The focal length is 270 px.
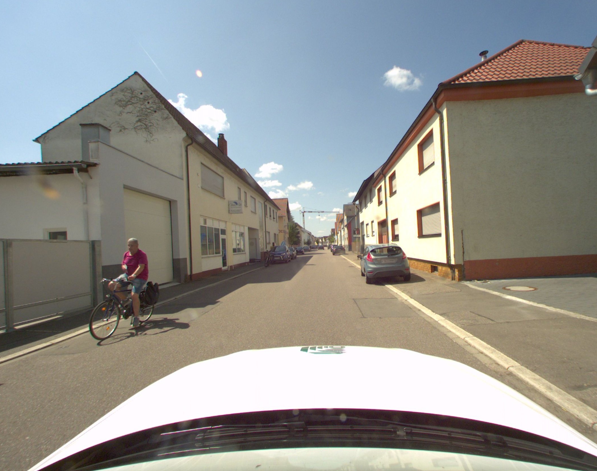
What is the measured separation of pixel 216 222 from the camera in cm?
1762

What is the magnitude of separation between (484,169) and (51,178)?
13445 millimetres

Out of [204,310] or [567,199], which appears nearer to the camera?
[204,310]

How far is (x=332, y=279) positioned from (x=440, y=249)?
448 centimetres

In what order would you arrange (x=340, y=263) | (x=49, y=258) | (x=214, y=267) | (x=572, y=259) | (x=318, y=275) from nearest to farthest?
(x=49, y=258) < (x=572, y=259) < (x=318, y=275) < (x=214, y=267) < (x=340, y=263)

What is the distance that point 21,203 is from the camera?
344 inches

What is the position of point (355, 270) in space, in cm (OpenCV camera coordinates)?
(328, 201, 1535)

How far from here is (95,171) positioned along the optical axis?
8.57 m

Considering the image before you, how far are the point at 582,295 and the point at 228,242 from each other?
1757cm

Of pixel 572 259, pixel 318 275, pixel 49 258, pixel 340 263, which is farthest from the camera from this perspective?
pixel 340 263

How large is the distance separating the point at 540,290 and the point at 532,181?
4.13 m

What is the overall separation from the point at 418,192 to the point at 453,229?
3650mm

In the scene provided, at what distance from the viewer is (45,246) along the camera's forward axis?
22.9ft

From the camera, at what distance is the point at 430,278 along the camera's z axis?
10.0 meters

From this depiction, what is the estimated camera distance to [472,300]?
6.27 metres

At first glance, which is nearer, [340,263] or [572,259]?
[572,259]

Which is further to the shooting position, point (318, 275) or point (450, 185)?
point (318, 275)

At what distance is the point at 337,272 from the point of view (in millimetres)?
14628

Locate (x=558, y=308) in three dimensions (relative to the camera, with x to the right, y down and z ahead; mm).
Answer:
(5147, 1421, 5006)

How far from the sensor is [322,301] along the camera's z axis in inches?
284

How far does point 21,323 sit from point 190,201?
8494 millimetres

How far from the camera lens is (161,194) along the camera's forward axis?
38.3 feet

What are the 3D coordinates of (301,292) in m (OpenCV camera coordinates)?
(0.12, 1.81, 8.83)
